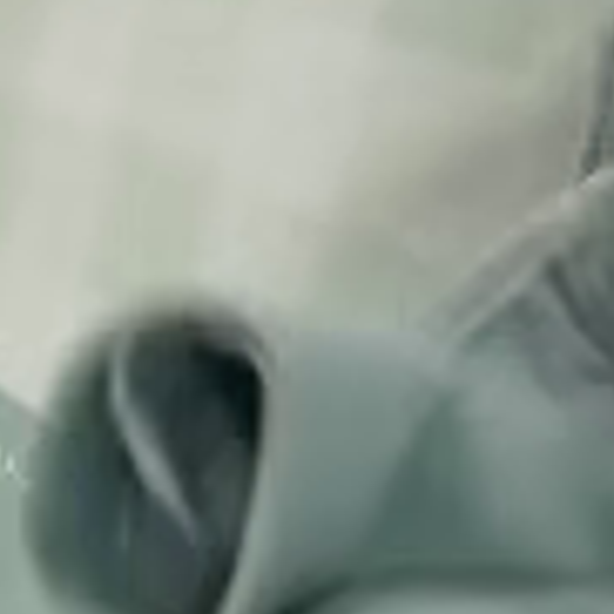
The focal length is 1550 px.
<question>Pick the nearer of the surface at (428, 64) and the surface at (3, 522).</question>
<answer>The surface at (428, 64)</answer>
<question>Work out how far the surface at (64, 603) is from the camera's viewpoint.</question>
<answer>414 millimeters</answer>
<question>what depth is the surface at (347, 239) at</question>
<answer>334 millimeters</answer>
<question>How far is the surface at (212, 70) beyond the surface at (502, 172) as seen from the camera?</question>
<answer>54 millimeters</answer>
<question>Find the depth of the surface at (10, 37).</question>
<answer>422 millimeters</answer>
